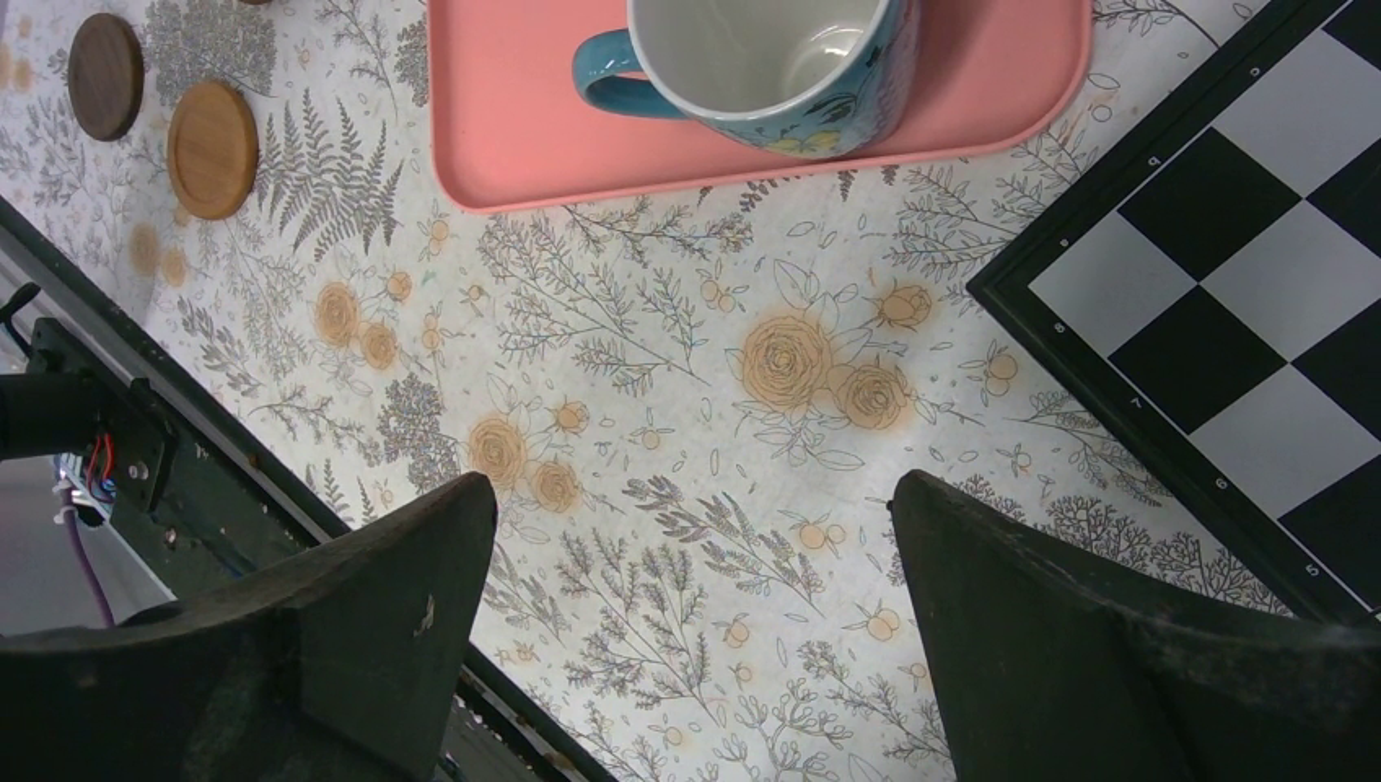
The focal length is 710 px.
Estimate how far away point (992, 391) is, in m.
0.275
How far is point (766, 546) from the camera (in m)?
0.321
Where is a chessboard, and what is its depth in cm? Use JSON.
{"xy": [1238, 326], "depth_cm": 22.3}
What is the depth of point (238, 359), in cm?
47.9
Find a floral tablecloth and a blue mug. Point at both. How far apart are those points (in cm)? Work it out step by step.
Floral tablecloth: at (684, 377), depth ≈ 33.2 cm
Blue mug: at (766, 65), depth ≈ 27.9 cm
Gap in the image plane ≈ 12.7 cm
Depth gap = 33.2 − 27.9 = 5.3 cm
Distance = √(gap in the image plane² + depth gap²) = √(12.7² + 5.3²) = 13.8 cm
